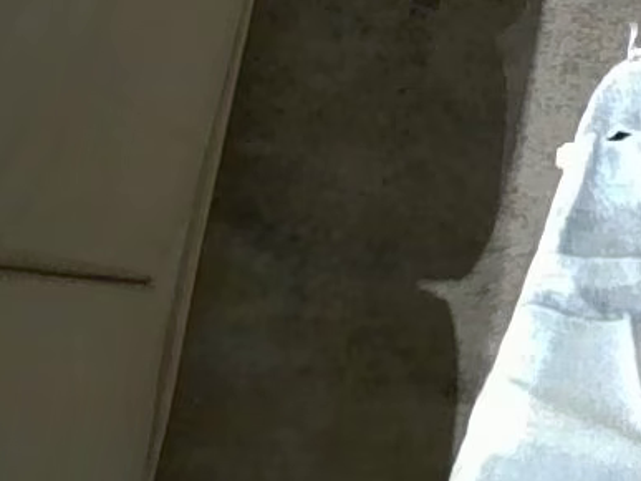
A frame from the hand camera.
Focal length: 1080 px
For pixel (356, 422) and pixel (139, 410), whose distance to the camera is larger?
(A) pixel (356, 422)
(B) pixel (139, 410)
(A)
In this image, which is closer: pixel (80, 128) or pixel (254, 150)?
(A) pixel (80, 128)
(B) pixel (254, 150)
(A)
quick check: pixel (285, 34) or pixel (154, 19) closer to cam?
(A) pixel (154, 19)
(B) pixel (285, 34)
(A)
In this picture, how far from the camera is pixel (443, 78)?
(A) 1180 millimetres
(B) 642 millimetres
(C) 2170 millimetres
(B)
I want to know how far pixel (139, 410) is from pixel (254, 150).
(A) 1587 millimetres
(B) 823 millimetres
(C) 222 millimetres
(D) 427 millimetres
(C)
